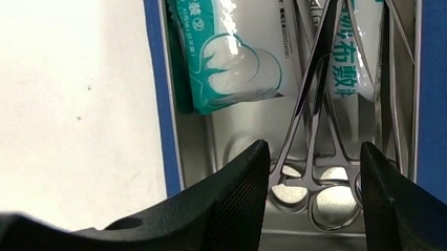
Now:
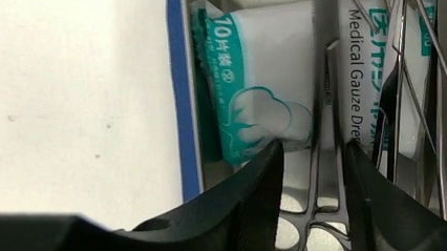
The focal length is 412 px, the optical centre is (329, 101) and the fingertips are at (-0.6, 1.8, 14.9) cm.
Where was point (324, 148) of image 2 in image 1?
[291, 93]
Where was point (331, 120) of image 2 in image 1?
[296, 64]
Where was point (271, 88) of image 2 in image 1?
[239, 35]
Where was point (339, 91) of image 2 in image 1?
[303, 36]
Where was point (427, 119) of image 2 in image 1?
[380, 61]
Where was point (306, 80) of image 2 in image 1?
[272, 28]
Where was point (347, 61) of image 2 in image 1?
[308, 7]
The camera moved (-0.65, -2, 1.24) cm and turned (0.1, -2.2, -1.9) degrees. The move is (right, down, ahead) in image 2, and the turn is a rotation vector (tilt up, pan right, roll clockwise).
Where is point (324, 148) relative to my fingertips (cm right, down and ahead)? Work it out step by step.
In image 1: (291, 93)
Lens distortion: small
With the camera's turn undone = (291, 93) rotated by (-0.1, 2.2, 1.9) degrees = (307, 93)
Disparity in y = 93 - 148 = -55 px
Pixels from centre = 93 - 101 = -8 px
Depth = (focal length * move down - pixels from centre * move ahead) / disparity = (412 * (-2) - (-8) * 1.24) / (-55) = (-824 - (-9.92)) / (-55) = -814.08 / (-55) = 14.8 cm
Right of the camera = (x - centre x) * depth / focal length = (324 - 329) * 14.8 / 412 = -0.2 cm
Down from the camera = (y - centre y) * depth / focal length = (148 - 101) * 14.8 / 412 = 1.7 cm
Offset = (right, down, depth) - fingertips = (-0.2, 1.7, 14.8) - (-0.6, 1.8, 14.9) = (0.4, -0.1, -0.1) cm
Is that point where the fingertips would close? yes
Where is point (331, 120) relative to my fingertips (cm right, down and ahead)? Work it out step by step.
In image 1: (296, 64)
Lens distortion: small
With the camera's turn undone = (296, 64) rotated by (-0.1, 2.2, 1.9) degrees = (313, 64)
Disparity in y = 64 - 120 = -56 px
Pixels from centre = 64 - 101 = -37 px
Depth = (focal length * move down - pixels from centre * move ahead) / disparity = (412 * (-2) - (-37) * 1.24) / (-56) = (-824 - (-45.88)) / (-56) = -778.12 / (-56) = 13.9 cm
Right of the camera = (x - centre x) * depth / focal length = (331 - 329) * 13.9 / 412 = 0.1 cm
Down from the camera = (y - centre y) * depth / focal length = (120 - 101) * 13.9 / 412 = 0.6 cm
Offset = (right, down, depth) - fingertips = (0.1, 0.6, 13.9) - (-0.6, 1.8, 14.9) = (0.7, -1.2, -1.0) cm
Is that point where the fingertips would close? maybe
